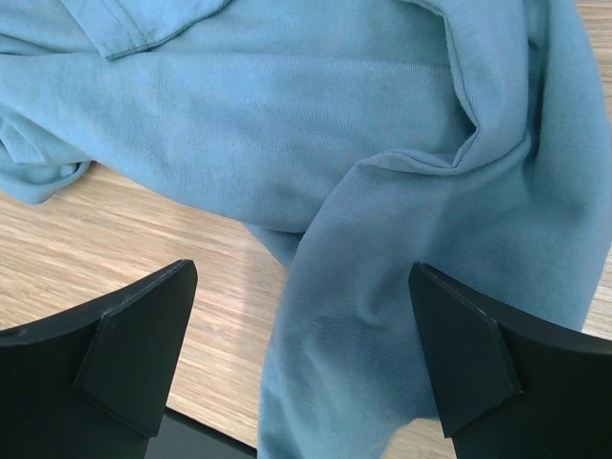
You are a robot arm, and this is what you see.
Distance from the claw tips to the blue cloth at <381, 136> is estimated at 64 mm.
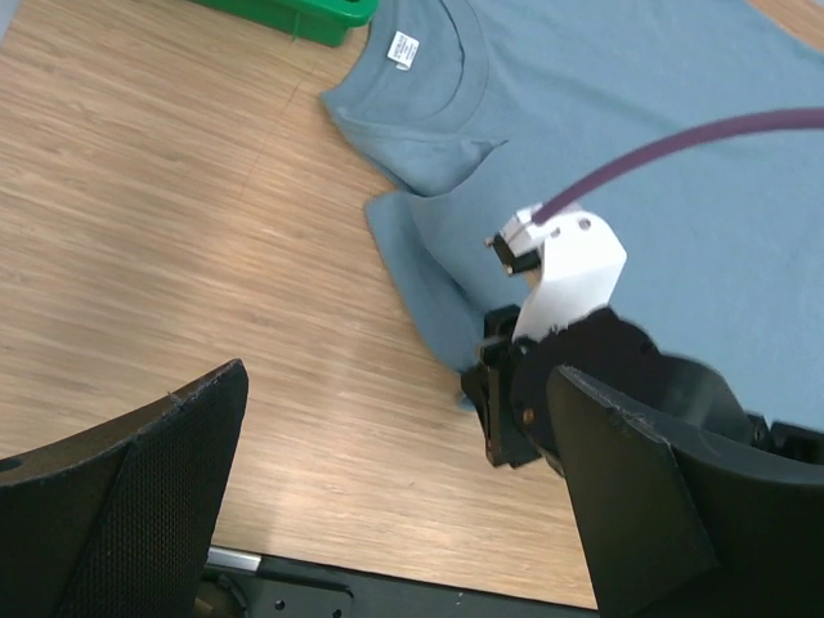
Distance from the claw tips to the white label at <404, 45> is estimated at 353 mm.
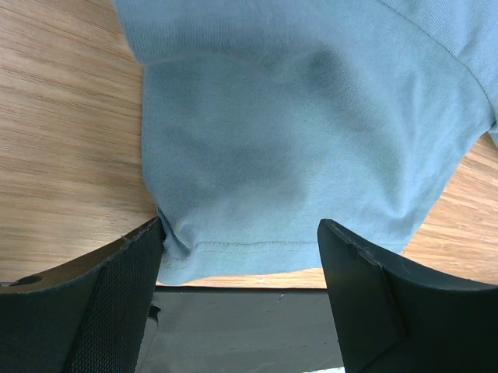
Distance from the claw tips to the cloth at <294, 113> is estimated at 58 mm.
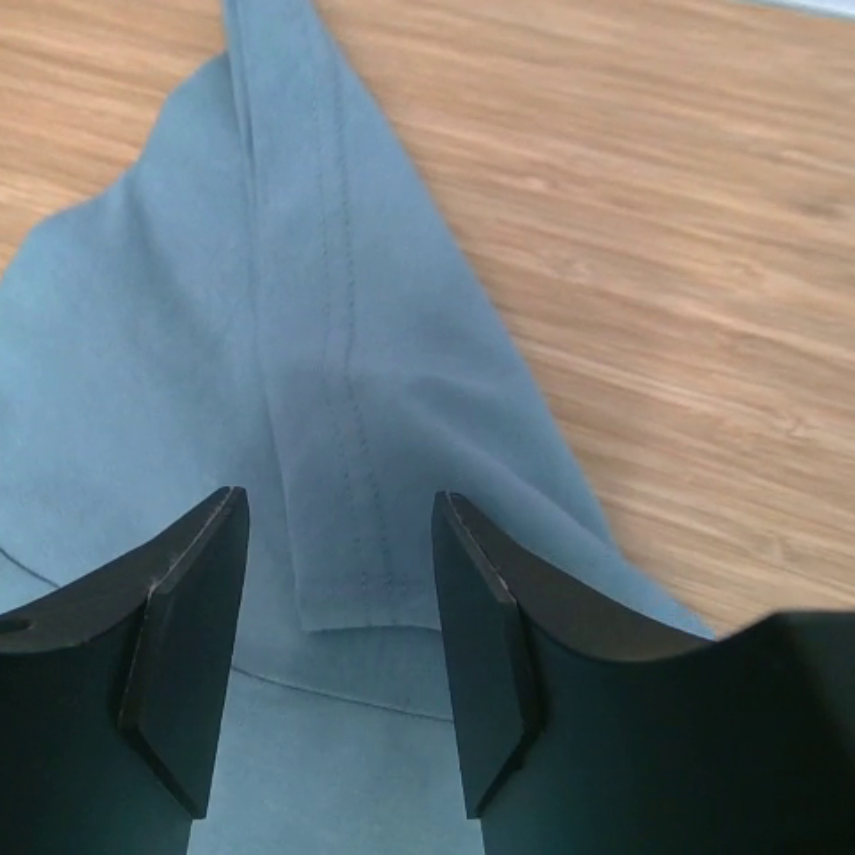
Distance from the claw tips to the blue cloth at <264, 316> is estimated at 61 mm.
